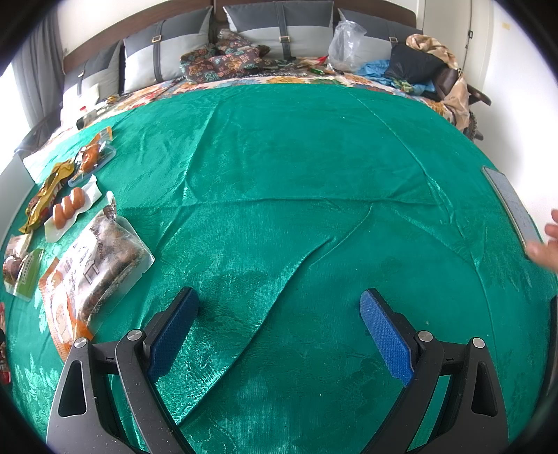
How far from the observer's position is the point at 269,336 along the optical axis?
0.11 m

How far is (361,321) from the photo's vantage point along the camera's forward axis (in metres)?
0.11

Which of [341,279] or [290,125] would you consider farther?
[290,125]

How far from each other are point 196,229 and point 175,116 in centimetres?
25.9

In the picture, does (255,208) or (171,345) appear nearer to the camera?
(171,345)

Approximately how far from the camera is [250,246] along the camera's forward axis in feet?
0.46

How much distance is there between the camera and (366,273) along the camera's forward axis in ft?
0.41

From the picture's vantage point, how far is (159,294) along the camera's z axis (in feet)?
0.39

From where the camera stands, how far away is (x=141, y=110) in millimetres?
346

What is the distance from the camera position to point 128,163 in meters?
0.21

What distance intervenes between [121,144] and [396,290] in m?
0.39

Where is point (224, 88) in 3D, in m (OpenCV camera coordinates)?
(-0.110, -0.307, 0.380)

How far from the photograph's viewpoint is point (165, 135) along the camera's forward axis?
0.818 ft

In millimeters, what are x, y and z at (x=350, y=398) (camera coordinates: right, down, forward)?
(39, 87, 82)

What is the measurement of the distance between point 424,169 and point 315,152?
129 millimetres

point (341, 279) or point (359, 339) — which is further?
point (341, 279)

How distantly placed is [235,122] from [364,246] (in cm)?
22.4

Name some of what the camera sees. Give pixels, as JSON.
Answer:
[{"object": "thin grey slab", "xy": [513, 206]}]
